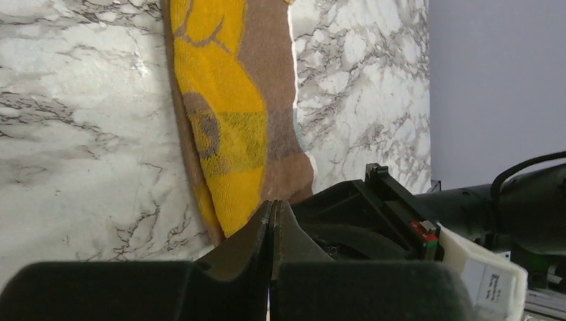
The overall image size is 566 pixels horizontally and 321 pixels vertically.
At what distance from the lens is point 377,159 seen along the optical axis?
50.9cm

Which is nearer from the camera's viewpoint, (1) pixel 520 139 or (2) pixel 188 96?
(2) pixel 188 96

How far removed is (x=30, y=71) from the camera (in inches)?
6.29

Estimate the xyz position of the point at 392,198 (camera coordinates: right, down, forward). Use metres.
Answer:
(0.083, 0.029, 0.236)

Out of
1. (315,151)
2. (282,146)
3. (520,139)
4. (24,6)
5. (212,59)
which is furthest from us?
(520,139)

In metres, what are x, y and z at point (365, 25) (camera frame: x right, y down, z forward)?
(0.120, -0.195, 0.452)

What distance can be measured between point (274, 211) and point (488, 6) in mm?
771

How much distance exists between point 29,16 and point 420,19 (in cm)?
68.2

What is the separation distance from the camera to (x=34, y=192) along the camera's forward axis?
0.163m

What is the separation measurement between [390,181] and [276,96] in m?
0.129

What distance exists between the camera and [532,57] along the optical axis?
0.630 m

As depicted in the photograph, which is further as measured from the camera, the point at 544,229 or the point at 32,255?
the point at 544,229

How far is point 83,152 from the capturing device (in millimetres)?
179

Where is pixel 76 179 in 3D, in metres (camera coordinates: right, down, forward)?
(-0.117, 0.011, 0.177)

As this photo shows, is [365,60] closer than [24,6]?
No

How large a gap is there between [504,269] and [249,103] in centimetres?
20.8

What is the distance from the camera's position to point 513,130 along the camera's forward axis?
68.2cm

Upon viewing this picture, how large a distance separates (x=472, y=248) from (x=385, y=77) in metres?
0.404

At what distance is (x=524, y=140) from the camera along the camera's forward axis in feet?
2.214

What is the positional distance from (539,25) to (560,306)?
0.625m

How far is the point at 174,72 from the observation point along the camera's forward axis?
22.0 centimetres

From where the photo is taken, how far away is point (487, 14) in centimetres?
65.8

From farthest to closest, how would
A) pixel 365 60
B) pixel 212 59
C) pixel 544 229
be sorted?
pixel 365 60 > pixel 212 59 > pixel 544 229
